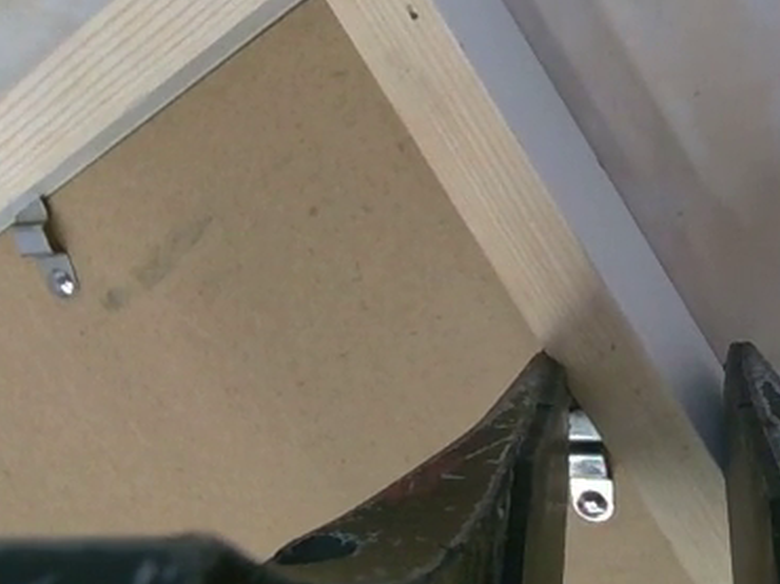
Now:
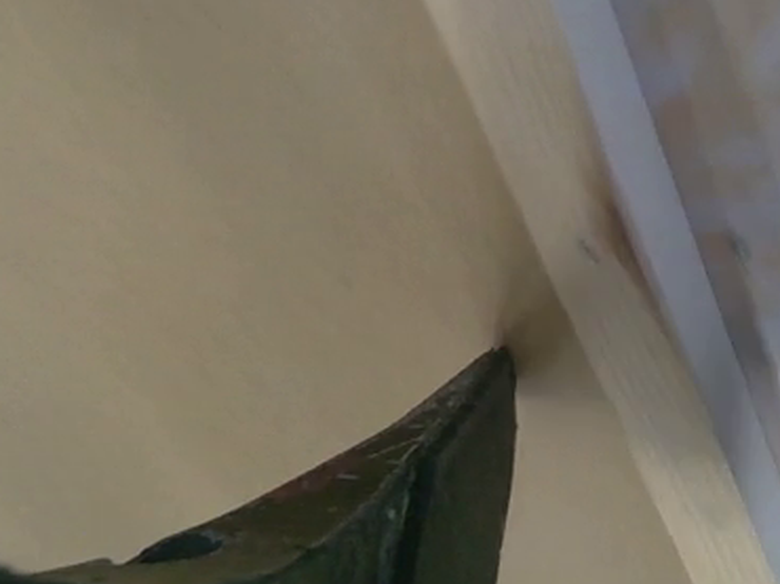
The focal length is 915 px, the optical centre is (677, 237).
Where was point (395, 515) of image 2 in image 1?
on the gripper
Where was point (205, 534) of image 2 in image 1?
on the gripper
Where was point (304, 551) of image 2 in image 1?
on the gripper
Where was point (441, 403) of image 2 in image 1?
on the gripper
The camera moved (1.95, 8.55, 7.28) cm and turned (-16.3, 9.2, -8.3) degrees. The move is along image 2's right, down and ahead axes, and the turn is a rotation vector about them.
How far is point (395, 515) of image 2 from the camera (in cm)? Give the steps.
In image 1: it moves with the camera, so can't triangulate
Estimated depth ≈ 8.2 cm
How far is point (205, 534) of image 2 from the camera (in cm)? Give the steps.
In image 1: it moves with the camera, so can't triangulate
Estimated depth ≈ 7.5 cm
